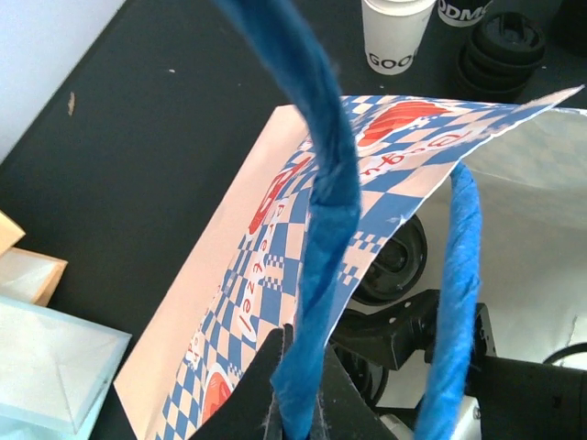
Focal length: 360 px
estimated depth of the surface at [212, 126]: 19.4 in
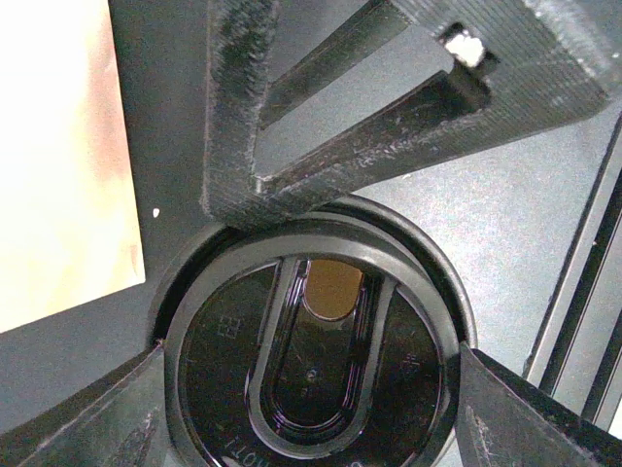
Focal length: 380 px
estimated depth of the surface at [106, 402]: 2.5 in
